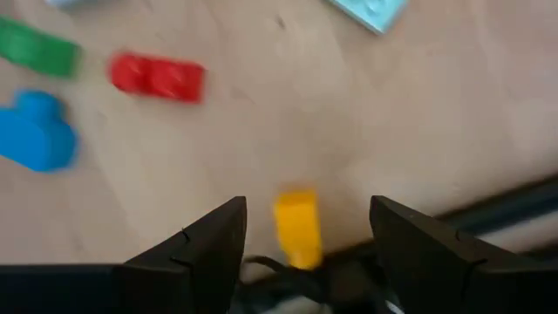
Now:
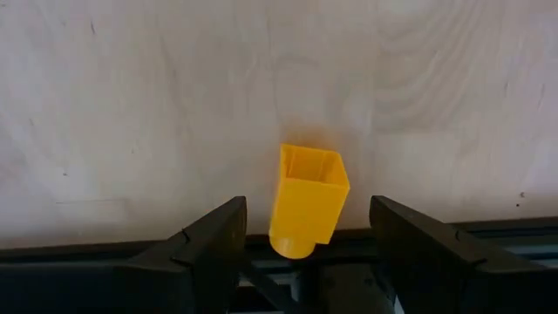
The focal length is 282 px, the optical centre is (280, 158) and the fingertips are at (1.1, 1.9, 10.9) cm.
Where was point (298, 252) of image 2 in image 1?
[306, 261]
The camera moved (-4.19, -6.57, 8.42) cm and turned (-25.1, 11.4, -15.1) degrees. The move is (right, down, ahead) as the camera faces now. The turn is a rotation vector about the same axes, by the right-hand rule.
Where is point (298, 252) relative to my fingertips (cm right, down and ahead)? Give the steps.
In image 1: (306, 261)
Lens distortion: small
Corrected for the turn = (306, 261) rotated by (25.1, -11.4, 15.1) degrees = (239, 130)
Disparity in y = 130 − 252 = -122 px
Pixels from centre = 130 − 158 = -28 px
Depth = (focal length × move down − pixels from centre × move ahead) / disparity = (282 × (-6.57) − (-28) × 8.42) / (-122) = (-1852.74 − (-235.76)) / (-122) = -1616.98 / (-122) = 13.3 cm
Right of the camera = (x − centre x) × depth / focal length = (298 − 280) × 13.3 / 282 = 0.8 cm
Down from the camera = (y − centre y) × depth / focal length = (252 − 158) × 13.3 / 282 = 4.4 cm
Offset = (right, down, depth) − fingertips = (0.8, 4.4, 13.3) − (1.1, 1.9, 10.9) = (-0.3, 2.5, 2.4) cm
Between the fingers? no
